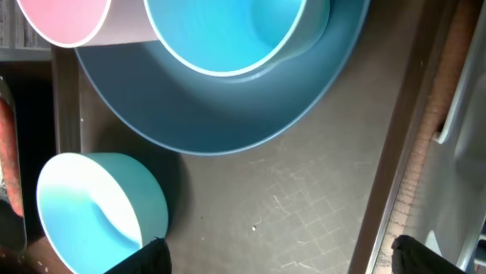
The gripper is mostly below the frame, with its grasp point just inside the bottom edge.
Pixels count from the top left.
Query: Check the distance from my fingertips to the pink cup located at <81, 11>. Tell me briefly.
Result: Around 17.0 cm to the pink cup located at <81, 11>.
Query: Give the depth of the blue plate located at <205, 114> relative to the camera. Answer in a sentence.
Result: It's roughly 22.1 cm from the lens.
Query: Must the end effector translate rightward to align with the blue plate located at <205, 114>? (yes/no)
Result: No
